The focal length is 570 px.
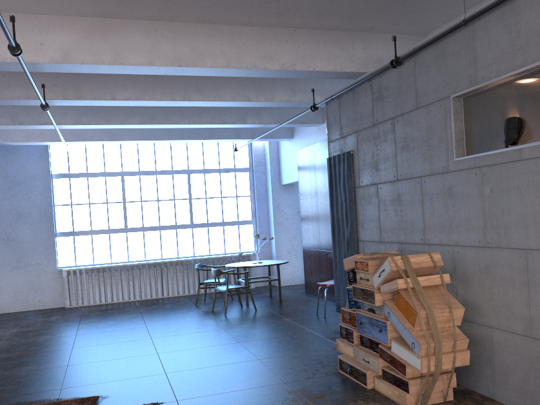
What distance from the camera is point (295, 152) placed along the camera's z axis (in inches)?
508

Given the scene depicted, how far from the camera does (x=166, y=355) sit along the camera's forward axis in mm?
7463

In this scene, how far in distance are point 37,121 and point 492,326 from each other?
7986mm

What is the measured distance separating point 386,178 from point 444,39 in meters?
1.79

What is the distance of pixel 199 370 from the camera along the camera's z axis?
259 inches

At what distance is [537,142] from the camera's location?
4165 millimetres

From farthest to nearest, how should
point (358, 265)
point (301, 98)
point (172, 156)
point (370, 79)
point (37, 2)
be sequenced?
point (172, 156) → point (301, 98) → point (370, 79) → point (37, 2) → point (358, 265)

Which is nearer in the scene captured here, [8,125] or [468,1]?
[468,1]

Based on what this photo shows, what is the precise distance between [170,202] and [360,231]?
7550mm

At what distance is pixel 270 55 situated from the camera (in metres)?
6.90

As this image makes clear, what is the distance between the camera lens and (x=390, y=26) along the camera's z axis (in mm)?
7074

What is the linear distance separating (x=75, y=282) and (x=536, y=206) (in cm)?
1097

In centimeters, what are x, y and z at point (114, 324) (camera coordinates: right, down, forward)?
(-272, 216, 1019)

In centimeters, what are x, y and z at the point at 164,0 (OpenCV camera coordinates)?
(-106, -204, 597)

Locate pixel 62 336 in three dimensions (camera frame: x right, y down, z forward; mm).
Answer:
(-3333, 2171, 9380)

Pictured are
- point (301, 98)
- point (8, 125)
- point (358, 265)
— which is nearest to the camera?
point (358, 265)

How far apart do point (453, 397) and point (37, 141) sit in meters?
9.57

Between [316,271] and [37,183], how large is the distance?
255 inches

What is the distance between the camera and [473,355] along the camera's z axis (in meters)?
5.04

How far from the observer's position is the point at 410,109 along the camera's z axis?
5.94 metres

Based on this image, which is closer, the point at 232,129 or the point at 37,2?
the point at 37,2

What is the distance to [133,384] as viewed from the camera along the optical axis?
623cm

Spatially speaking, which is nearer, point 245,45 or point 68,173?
point 245,45
